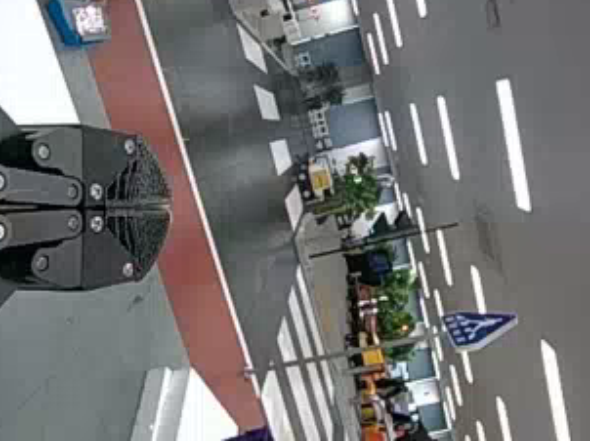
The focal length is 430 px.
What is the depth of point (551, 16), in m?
2.888
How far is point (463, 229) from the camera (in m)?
6.869
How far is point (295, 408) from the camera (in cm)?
443.4
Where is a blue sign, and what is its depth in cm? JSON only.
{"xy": [475, 328], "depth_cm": 296.2}
